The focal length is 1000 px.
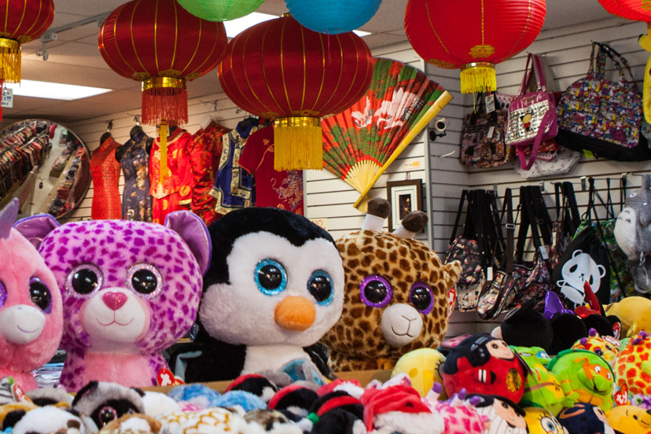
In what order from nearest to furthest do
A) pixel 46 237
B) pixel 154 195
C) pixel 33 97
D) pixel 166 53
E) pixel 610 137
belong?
pixel 46 237, pixel 166 53, pixel 610 137, pixel 154 195, pixel 33 97

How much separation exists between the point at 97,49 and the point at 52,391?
5631 mm

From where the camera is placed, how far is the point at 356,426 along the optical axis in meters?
1.57

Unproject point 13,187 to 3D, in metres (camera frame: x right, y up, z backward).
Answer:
(-2.40, 0.22, -7.52)

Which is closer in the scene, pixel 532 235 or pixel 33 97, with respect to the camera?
pixel 532 235

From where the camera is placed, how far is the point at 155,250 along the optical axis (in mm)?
2382

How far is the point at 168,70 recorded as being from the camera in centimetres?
419

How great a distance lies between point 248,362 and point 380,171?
369 centimetres

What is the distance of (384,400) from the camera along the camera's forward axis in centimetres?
168

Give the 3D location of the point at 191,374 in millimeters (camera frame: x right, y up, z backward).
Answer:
(-365, -421, -2737)

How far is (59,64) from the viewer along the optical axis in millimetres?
7448

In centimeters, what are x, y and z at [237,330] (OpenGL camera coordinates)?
(-23, -29, -259)

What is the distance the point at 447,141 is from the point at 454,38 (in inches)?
115

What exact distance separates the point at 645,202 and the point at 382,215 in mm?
1576

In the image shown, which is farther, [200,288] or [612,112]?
[612,112]

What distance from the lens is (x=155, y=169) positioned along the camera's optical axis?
22.4 ft

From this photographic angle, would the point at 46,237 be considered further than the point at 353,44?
No

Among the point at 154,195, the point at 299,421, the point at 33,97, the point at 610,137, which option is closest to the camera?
the point at 299,421

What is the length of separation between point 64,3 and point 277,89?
7.02 ft

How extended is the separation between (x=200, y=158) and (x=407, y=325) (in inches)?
198

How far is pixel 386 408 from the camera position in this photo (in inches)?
65.6

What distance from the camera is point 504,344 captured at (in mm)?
2035

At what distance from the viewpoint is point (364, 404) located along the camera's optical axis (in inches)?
66.9
